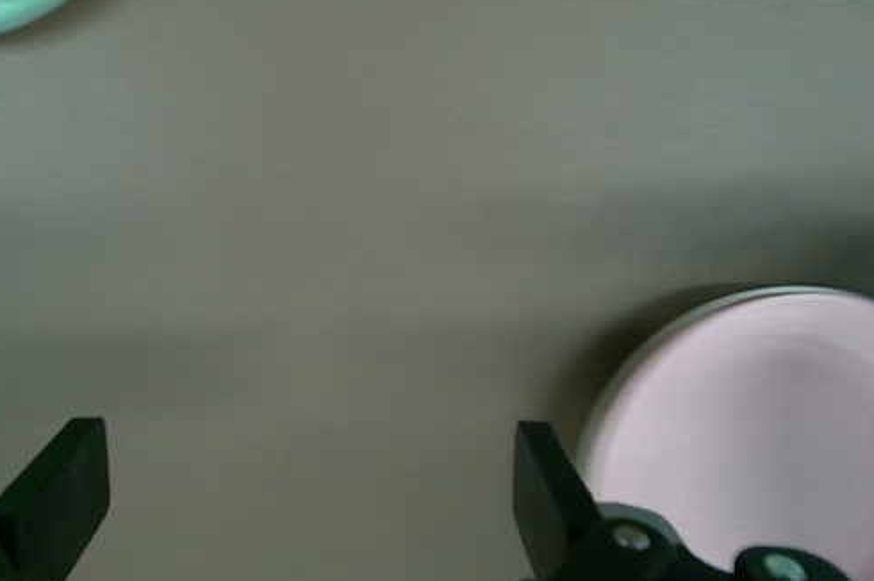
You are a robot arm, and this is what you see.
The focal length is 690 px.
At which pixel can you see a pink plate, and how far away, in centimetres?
[776, 442], 33.8 centimetres
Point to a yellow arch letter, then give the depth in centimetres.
I can't spot any yellow arch letter.
